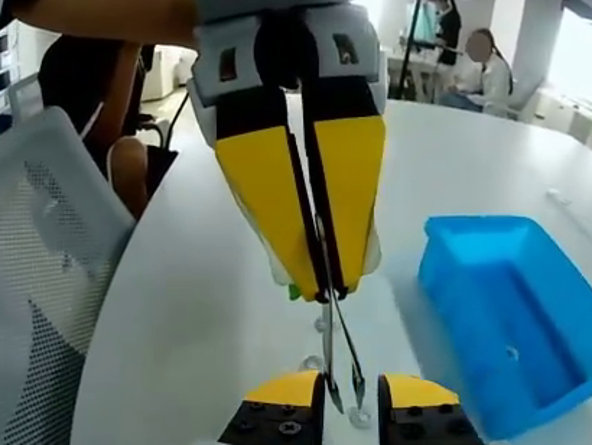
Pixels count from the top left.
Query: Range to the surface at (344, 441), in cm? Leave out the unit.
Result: 13.8
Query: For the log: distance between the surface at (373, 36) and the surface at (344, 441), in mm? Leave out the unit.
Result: 201
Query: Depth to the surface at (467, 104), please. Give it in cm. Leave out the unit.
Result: 188.8
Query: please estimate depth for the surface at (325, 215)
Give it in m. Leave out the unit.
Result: 0.085
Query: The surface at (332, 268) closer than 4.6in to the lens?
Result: yes
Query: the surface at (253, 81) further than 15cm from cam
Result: no
